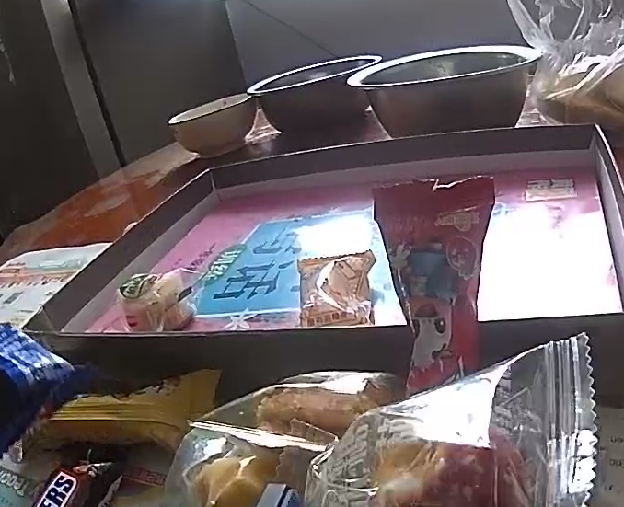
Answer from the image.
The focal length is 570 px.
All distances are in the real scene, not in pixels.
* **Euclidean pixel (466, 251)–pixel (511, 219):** 15.9cm
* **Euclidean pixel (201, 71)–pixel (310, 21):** 32.1cm
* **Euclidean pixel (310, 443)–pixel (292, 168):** 30.6cm
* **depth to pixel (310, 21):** 145.8cm
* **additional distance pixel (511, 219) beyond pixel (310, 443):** 15.1cm
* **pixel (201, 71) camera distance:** 140.1cm
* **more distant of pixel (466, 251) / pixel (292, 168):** pixel (292, 168)
